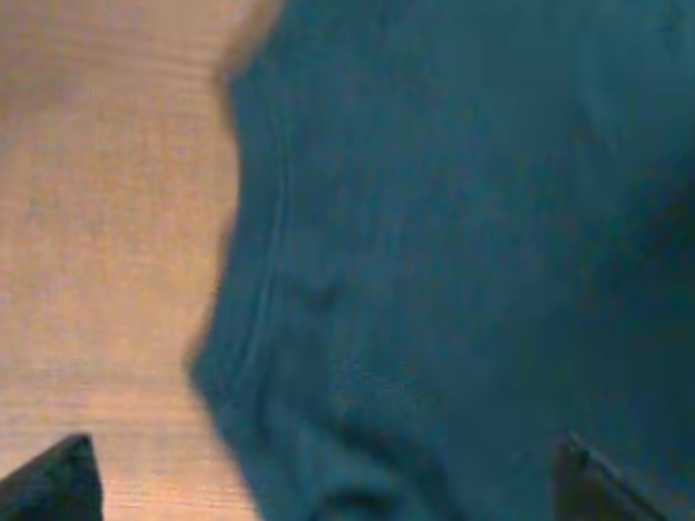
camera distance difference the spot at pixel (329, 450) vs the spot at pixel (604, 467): 7.4 inches.
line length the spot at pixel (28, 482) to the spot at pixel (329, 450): 8.1 inches.
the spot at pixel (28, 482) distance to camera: 3.0 inches.
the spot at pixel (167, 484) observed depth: 10.1 inches.
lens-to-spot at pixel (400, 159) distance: 11.9 inches.
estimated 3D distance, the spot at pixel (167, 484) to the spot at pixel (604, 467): 8.6 inches.
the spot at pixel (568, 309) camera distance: 11.8 inches.
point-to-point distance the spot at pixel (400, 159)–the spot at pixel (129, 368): 6.3 inches.
